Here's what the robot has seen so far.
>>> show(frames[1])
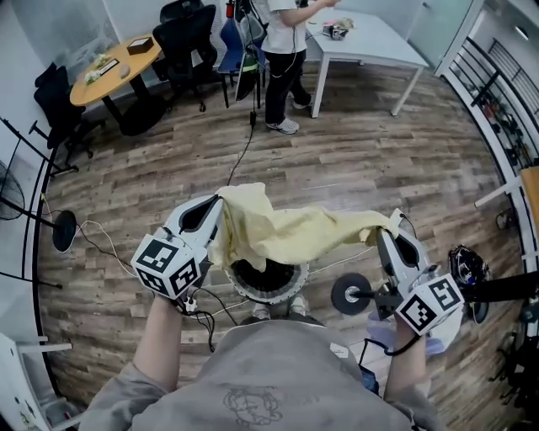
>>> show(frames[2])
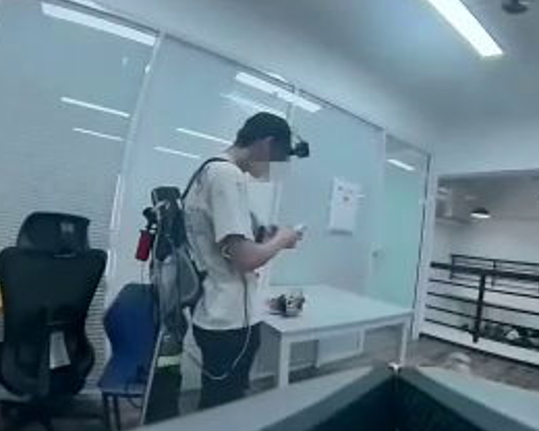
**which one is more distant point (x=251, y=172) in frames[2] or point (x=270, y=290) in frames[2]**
Point (x=270, y=290) in frames[2]

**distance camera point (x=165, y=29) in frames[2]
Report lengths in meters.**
1.98 m

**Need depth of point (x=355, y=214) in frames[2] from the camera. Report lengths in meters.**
2.79 m

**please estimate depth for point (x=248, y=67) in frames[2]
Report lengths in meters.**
2.27 m

